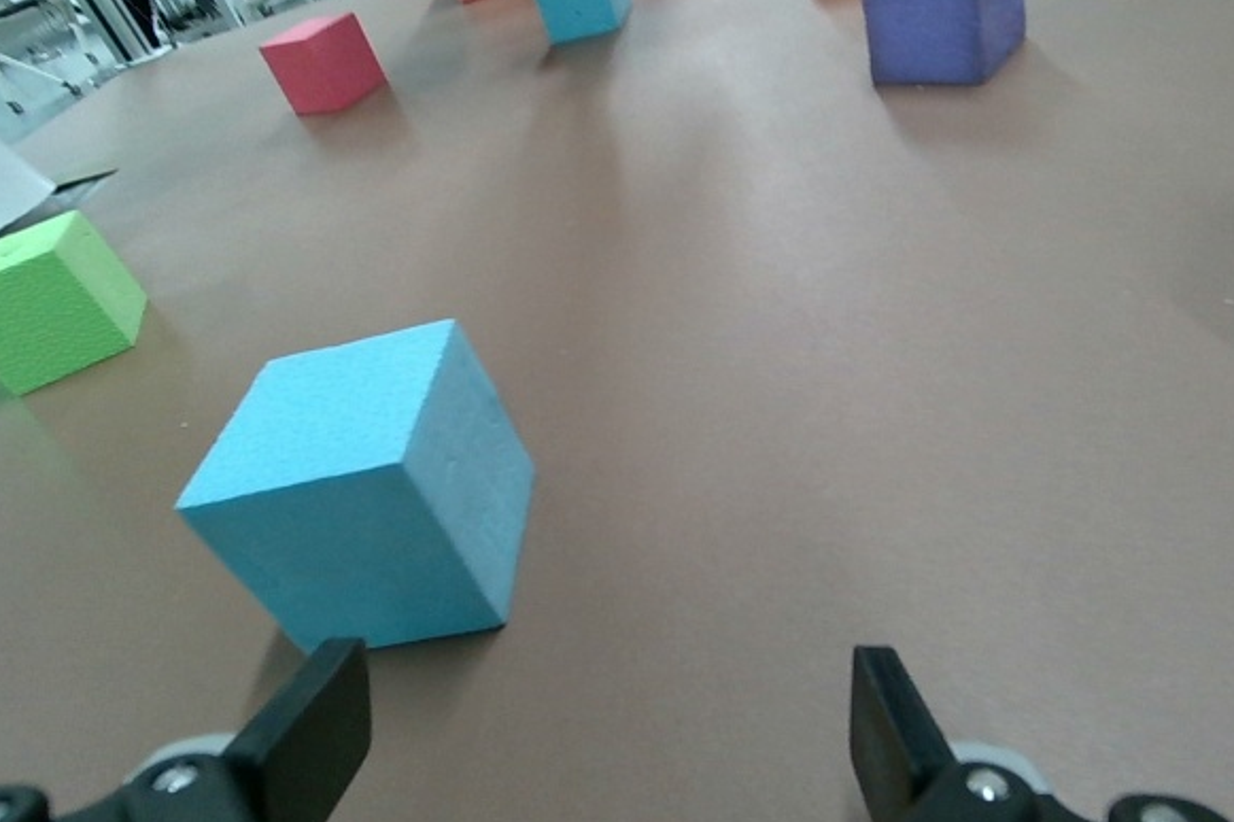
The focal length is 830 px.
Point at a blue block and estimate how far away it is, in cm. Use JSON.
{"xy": [362, 487], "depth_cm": 18.8}
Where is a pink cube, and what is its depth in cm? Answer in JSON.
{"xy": [323, 62], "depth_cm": 67.5}
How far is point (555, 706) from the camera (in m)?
0.200
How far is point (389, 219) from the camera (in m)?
0.471
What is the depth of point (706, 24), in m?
0.600
